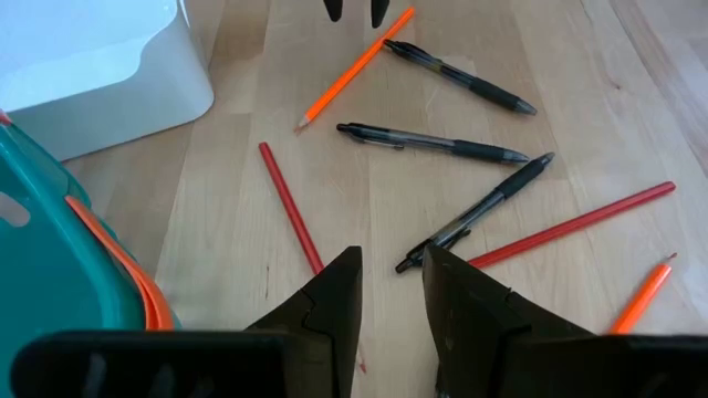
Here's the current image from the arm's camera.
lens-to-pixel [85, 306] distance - 9 in
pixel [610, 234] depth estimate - 9 in
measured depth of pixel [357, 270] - 4 in
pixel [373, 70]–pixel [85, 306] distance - 11 in
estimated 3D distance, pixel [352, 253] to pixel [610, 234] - 8 in
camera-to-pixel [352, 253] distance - 4 in
